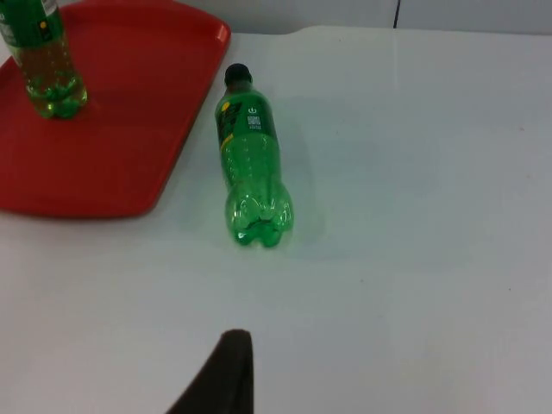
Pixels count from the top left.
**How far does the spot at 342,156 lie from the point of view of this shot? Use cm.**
56.6 centimetres

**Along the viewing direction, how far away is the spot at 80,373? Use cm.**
41.1 centimetres

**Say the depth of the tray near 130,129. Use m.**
0.592 metres

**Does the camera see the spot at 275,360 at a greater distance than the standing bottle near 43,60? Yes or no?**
no

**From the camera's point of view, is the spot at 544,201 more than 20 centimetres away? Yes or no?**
yes

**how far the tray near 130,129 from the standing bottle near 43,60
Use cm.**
10.9 centimetres

